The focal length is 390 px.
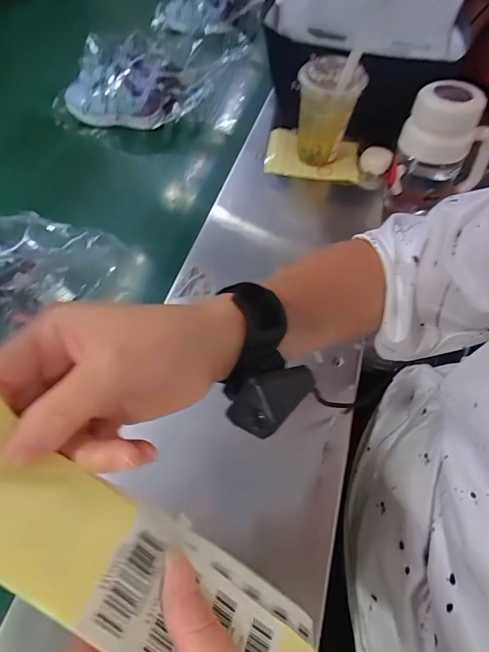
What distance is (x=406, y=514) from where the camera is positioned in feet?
1.162

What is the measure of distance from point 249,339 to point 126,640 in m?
0.156

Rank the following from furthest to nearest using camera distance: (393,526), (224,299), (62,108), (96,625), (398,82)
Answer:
(62,108)
(398,82)
(393,526)
(224,299)
(96,625)

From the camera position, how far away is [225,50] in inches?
26.51

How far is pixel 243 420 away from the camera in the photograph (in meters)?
0.231

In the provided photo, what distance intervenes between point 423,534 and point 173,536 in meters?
0.249

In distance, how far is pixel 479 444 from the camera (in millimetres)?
289

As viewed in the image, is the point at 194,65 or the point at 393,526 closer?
the point at 393,526

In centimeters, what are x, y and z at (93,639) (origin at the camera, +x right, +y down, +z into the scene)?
(-5.7, 11.9, 15.0)

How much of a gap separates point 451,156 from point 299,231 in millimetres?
291

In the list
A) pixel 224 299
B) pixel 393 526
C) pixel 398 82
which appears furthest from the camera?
pixel 398 82

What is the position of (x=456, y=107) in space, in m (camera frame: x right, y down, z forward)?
(0.274, -0.283, 0.509)

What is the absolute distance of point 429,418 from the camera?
408mm

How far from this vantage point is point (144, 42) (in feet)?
2.102

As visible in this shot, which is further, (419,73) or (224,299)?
(419,73)

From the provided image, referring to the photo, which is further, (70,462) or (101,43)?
(101,43)

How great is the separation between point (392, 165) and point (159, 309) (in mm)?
521

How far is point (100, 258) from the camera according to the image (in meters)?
0.475

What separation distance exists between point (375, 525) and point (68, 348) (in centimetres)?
32.7

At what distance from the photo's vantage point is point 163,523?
19.2 cm

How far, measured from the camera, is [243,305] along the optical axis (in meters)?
0.250

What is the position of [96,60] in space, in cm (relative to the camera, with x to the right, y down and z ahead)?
(-25.0, -44.7, 66.3)

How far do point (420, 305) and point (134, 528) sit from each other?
0.871 feet
